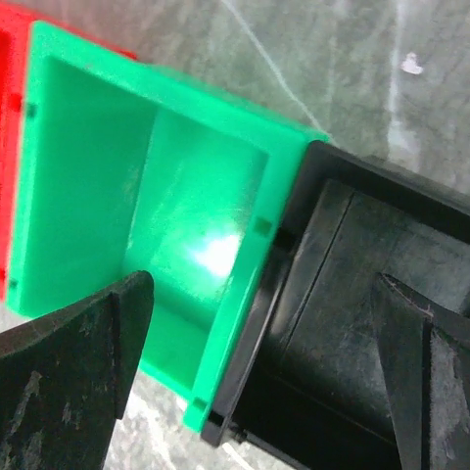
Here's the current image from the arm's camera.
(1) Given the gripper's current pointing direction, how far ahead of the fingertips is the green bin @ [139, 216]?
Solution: 9.7 cm
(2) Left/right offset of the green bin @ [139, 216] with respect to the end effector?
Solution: 8.1 cm to the left
